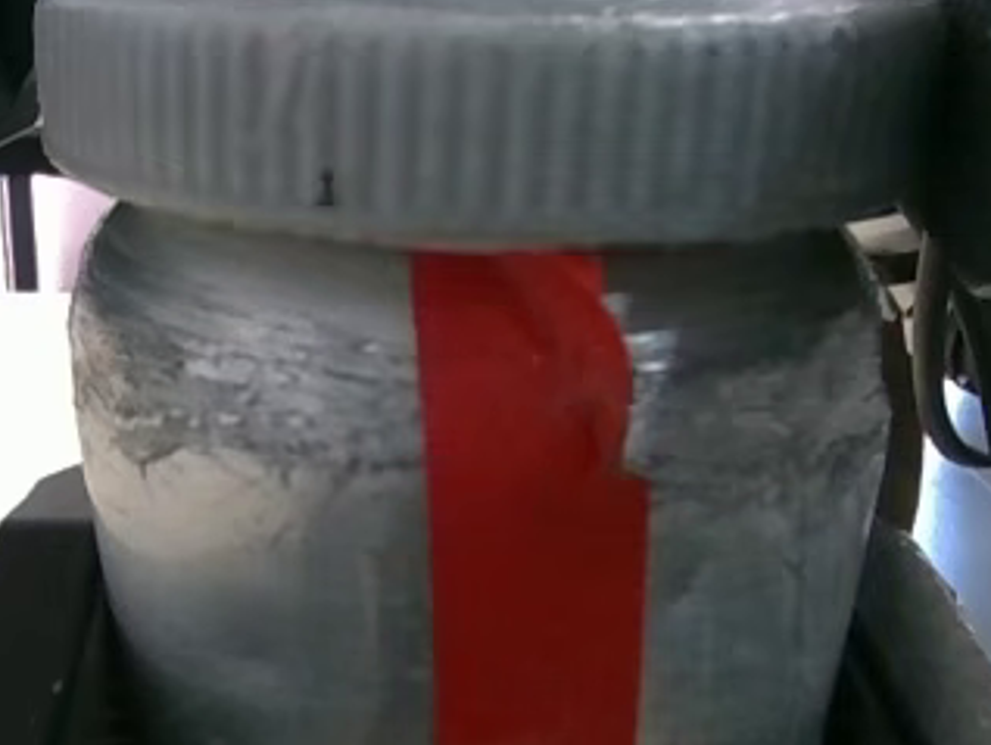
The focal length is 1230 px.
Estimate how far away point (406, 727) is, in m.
0.06
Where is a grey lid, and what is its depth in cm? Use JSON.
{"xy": [204, 91], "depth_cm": 5.6}
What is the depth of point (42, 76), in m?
0.06
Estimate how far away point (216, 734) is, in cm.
6.8
